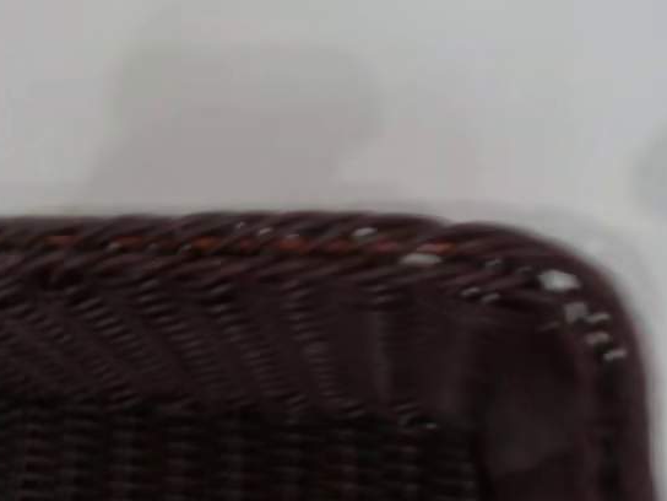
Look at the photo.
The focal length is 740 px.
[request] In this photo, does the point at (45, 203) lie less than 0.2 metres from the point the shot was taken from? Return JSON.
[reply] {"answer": false}
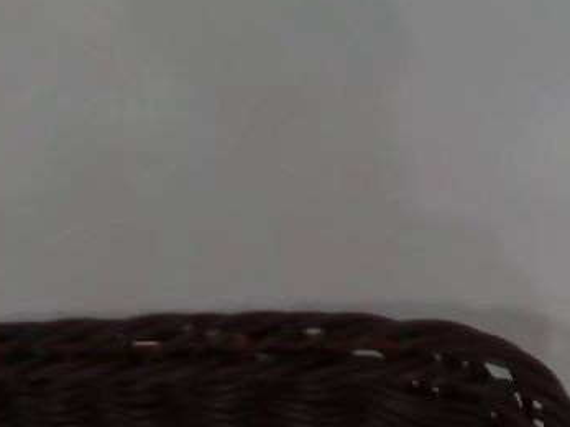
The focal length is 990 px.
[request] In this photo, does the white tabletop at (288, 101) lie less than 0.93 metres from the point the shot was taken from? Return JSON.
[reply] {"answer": true}
